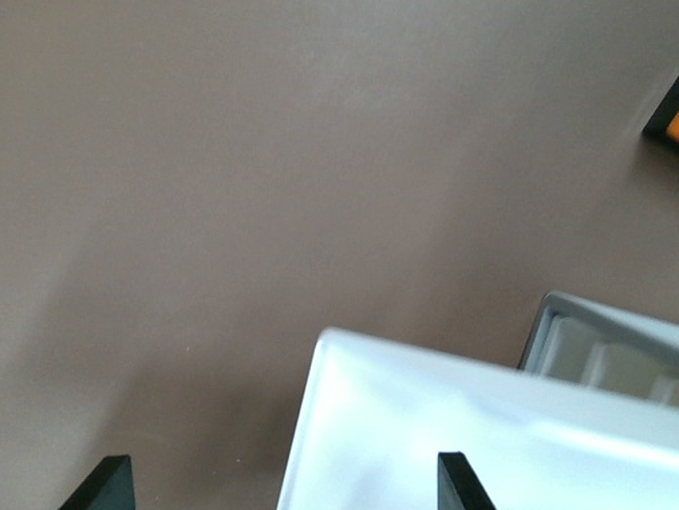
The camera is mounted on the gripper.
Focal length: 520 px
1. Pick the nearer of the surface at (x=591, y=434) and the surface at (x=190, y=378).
the surface at (x=591, y=434)
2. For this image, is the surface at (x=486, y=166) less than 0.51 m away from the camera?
yep
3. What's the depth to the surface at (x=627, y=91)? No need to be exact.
approximately 0.39 m
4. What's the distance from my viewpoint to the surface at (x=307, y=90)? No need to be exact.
approximately 0.39 m
